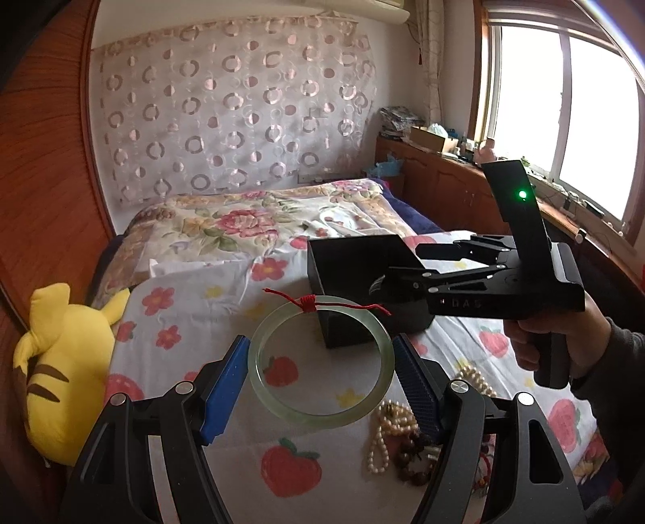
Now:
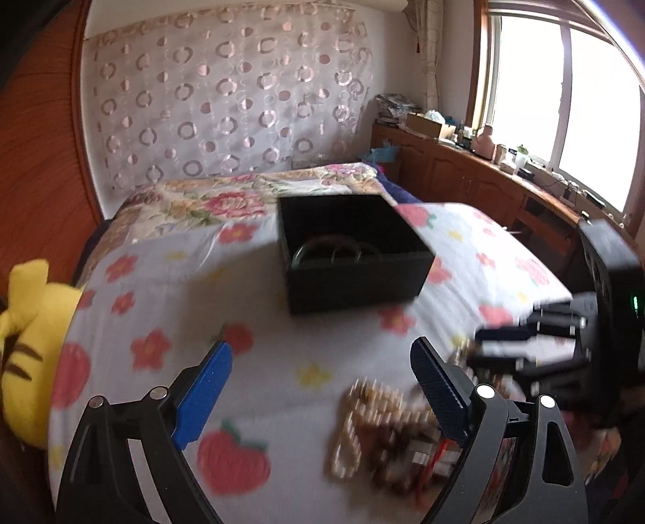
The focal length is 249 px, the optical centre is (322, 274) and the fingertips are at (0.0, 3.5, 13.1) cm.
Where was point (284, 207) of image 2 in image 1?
[315, 251]
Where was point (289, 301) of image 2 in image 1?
[324, 335]
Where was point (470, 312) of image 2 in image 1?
[472, 338]
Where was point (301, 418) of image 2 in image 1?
[342, 433]
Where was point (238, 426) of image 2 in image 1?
[294, 442]
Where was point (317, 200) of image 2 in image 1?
[343, 241]
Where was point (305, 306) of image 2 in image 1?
[338, 340]
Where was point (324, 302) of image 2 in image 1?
[355, 336]
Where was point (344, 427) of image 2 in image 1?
[376, 437]
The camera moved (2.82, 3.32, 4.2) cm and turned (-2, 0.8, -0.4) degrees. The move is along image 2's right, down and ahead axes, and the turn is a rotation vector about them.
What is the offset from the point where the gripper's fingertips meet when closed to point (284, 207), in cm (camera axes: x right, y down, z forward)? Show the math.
In image 1: (315, 251)
Lens distortion: small
Corrected for the turn = (315, 251) rotated by (2, -0.8, 0.4) degrees = (312, 242)
Disparity in y = 242 - 207 = 35 px
Pixels from centre = 242 - 274 = -32 px
Depth = (focal length × move down - pixels from centre × move ahead) / disparity = (249 × 3.32 - (-32) × 4.2) / 35 = (826.68 - (-134.4)) / 35 = 961.08 / 35 = 27.5 cm
Right of the camera ≈ -4.4 cm
Down from the camera ≈ -7.6 cm
Offset = (right, down, depth) - fingertips = (-4.4, -7.6, 27.5) - (0.0, 3.5, 13.1) = (-4.4, -11.1, 14.4) cm
Would the fingertips close on that exact spot? no
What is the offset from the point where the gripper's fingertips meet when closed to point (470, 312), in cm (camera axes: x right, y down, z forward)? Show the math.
In image 1: (472, 338)
Lens distortion: too large to triangulate
Depth ≈ 22.3 cm
Right of the camera ≈ 15.4 cm
Down from the camera ≈ 4.0 cm
Offset = (right, down, depth) - fingertips = (15.4, 4.0, 22.3) - (0.0, 3.5, 13.1) = (15.4, 0.5, 9.2) cm
Would the fingertips close on that exact spot? no
